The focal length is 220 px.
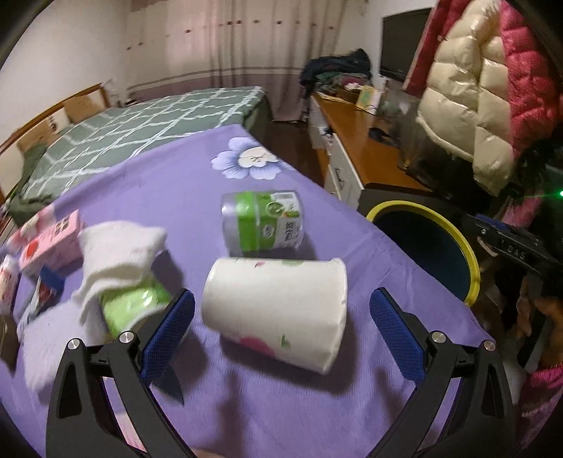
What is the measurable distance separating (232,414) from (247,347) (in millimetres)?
54

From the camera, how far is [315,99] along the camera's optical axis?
1577mm

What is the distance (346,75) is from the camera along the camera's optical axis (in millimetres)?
1590

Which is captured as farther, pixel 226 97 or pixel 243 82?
pixel 243 82

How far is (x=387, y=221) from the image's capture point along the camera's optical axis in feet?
1.182

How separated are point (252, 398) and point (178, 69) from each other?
329.2 centimetres

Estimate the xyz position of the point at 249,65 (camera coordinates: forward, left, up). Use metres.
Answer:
(2.117, 0.380, 2.103)

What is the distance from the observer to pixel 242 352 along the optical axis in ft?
0.463

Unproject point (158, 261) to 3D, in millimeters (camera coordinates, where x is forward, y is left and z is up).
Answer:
(193, 122, -30)

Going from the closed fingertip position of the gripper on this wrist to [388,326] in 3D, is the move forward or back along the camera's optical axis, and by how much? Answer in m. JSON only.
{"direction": "back", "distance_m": 0.044}

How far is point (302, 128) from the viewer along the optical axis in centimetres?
258.5

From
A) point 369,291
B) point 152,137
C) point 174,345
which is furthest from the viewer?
point 152,137

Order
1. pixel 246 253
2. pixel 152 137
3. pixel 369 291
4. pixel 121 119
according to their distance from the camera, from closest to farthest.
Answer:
pixel 369 291
pixel 246 253
pixel 152 137
pixel 121 119

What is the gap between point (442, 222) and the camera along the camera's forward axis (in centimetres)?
33.2

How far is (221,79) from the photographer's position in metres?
2.228

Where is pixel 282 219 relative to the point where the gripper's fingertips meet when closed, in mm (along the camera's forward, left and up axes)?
(50, -2, 45)

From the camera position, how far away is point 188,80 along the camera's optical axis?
219.4 cm

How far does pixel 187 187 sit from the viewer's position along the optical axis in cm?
27.8

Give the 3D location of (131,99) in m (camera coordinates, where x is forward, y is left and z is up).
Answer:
(2.204, 2.208, 1.981)

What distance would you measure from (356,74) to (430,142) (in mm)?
1622

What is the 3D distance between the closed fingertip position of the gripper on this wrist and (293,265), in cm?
1.8

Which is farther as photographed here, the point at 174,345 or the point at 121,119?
the point at 121,119

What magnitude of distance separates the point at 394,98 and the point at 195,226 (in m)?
1.652

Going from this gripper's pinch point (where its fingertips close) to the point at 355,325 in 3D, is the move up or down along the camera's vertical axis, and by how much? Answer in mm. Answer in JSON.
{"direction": "down", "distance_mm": 42}

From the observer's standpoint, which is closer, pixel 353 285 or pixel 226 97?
pixel 353 285

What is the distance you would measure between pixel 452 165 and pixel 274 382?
24.06 inches

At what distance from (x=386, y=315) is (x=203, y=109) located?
146.4 cm
